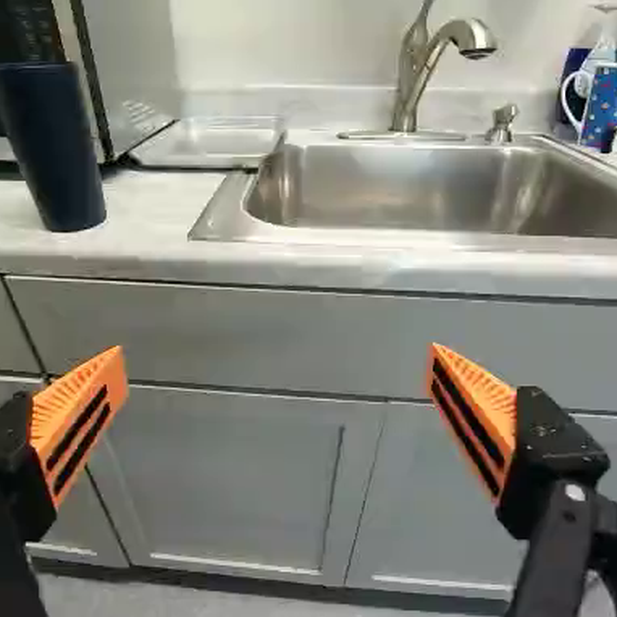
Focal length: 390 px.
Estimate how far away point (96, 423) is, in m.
0.157
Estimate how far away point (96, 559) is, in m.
0.758
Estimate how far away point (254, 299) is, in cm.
42.3
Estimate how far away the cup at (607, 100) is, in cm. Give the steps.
Actual span ≈ 14.7 cm
Opposite edges: (607, 62), (607, 146)
Span in pixels = 146 − 62 = 84 px
Depth = focal length × actual span ÷ span in pixels = 390 × 14.7 ÷ 84 = 68.2 cm
